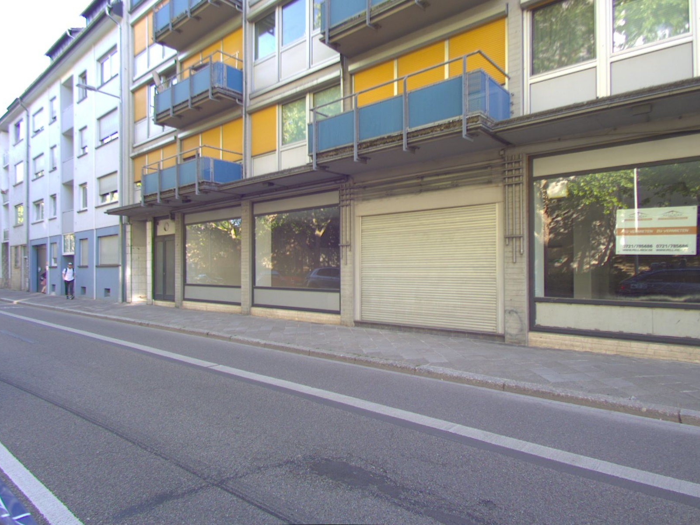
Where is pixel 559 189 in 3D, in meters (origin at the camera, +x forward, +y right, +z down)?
(7.98, 3.75, -1.27)

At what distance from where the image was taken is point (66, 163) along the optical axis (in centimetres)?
2407

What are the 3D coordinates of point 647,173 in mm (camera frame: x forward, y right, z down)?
(7520, 4977, -1445)

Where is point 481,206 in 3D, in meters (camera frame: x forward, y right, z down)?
(8.56, 2.53, -1.05)

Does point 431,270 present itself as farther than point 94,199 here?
No

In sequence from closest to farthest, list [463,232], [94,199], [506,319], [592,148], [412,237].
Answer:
[592,148]
[506,319]
[463,232]
[412,237]
[94,199]

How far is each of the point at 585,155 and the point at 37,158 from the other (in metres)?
31.2

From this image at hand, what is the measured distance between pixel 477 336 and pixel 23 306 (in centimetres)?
2174

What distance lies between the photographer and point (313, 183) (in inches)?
444

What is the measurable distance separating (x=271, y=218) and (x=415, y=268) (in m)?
5.67

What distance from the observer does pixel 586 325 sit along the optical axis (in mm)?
7408

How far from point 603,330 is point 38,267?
31863 millimetres

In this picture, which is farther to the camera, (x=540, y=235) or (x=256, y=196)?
(x=256, y=196)

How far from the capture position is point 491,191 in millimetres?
8416

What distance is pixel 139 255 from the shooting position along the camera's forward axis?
18.4 meters

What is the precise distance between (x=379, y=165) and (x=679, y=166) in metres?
5.18

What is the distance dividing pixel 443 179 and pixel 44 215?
26509 millimetres

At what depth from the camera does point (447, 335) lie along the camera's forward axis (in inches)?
352

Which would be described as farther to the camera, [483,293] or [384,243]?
[384,243]

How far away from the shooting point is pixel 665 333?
22.2ft

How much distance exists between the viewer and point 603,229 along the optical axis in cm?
1394

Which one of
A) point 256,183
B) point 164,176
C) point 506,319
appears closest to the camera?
point 506,319

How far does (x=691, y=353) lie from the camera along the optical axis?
6.55m
